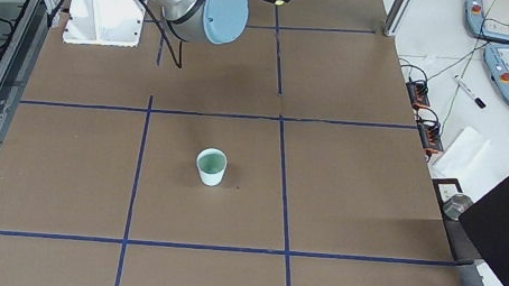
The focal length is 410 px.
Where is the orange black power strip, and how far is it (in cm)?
(426, 122), 129.8 cm
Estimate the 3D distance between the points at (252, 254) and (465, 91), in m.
0.998
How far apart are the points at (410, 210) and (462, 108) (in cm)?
54.5
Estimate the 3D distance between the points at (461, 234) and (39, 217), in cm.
107.9
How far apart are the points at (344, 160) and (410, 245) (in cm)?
26.6
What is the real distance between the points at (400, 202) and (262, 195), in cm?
36.1
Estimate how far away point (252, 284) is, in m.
0.966
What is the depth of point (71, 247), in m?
1.014
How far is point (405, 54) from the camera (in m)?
1.536
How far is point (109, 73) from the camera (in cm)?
134.2
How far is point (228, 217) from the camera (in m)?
1.060
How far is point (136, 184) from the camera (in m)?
1.115
